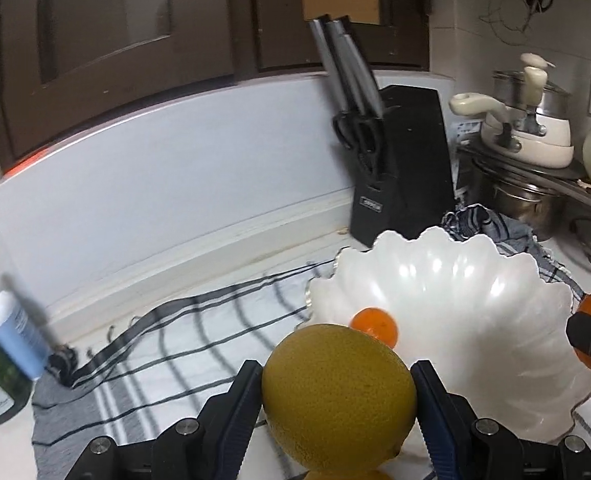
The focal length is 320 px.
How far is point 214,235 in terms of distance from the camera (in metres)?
0.441

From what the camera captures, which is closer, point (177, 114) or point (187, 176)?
point (177, 114)

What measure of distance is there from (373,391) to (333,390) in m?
0.012

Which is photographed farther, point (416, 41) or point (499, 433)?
point (416, 41)

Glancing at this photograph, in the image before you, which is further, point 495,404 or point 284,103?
point 284,103

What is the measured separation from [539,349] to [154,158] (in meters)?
0.490

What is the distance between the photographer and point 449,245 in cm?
35.0

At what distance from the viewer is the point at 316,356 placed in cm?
9.4

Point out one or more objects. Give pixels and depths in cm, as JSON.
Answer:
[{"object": "yellow citrus", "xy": [338, 397], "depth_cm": 8.2}]

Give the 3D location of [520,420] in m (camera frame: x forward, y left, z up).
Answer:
(0.180, -0.186, -0.147)

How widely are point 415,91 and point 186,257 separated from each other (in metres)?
0.384

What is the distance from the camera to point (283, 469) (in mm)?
207

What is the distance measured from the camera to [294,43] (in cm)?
42.7

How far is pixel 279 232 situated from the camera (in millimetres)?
473

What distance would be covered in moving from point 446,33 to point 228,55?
428 mm

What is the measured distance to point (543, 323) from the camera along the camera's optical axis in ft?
0.819

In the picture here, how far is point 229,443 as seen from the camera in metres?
0.067

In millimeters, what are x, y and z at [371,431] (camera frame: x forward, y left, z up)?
(77, -21, -55)
